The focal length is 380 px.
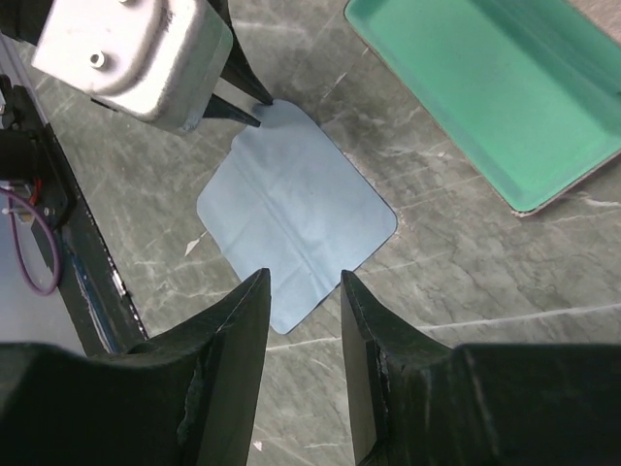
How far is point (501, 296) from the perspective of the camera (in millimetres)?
209

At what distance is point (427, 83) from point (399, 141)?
0.04m

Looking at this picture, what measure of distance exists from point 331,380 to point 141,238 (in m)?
0.24

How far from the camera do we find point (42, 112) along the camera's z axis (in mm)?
481

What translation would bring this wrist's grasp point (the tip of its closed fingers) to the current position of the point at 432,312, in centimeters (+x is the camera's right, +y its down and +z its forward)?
(7.5, 3.1, 8.1)

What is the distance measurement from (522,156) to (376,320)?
152mm

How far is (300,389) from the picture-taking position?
0.29m

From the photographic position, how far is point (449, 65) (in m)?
0.21

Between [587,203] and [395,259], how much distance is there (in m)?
0.10

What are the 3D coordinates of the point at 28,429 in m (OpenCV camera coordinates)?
(-0.025, 0.017, 0.032)

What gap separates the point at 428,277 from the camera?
23.0 cm

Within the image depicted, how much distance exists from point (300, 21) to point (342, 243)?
158mm

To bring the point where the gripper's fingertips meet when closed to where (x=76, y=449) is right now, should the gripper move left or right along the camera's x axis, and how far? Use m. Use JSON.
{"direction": "left", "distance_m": 0.019}

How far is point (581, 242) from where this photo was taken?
0.19 meters

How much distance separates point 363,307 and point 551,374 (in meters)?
0.07

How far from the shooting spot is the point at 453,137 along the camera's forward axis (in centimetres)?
20.2

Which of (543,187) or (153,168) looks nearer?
(543,187)

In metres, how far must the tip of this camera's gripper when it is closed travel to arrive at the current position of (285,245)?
0.14

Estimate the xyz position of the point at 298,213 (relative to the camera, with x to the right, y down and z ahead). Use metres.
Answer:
(-0.014, -0.013, 0.277)

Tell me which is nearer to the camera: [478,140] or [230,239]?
[478,140]

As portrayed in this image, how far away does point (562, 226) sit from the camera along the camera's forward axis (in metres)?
0.19

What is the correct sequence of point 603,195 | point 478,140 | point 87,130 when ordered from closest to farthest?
point 603,195 < point 478,140 < point 87,130

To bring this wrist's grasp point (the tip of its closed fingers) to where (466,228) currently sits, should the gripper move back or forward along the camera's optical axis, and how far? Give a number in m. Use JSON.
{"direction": "forward", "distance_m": 0.067}

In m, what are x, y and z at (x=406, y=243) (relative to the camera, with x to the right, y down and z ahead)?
(0.055, 0.008, 0.236)

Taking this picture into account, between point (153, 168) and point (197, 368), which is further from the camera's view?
point (153, 168)

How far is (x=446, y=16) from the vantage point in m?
0.21

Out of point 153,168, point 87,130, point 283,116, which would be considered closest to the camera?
point 283,116
